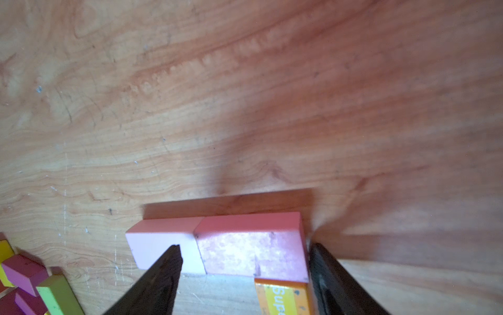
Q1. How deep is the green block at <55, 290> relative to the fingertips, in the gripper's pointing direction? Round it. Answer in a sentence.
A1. To be level with the green block at <55, 290>, the gripper must still advance 5cm.

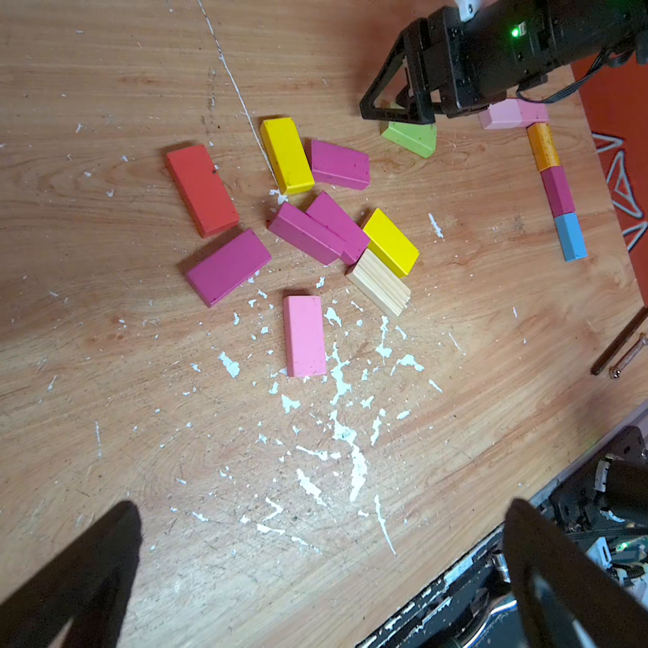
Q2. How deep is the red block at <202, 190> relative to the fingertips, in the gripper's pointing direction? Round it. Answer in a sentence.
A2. To be level with the red block at <202, 190>, the gripper must still advance 22cm.

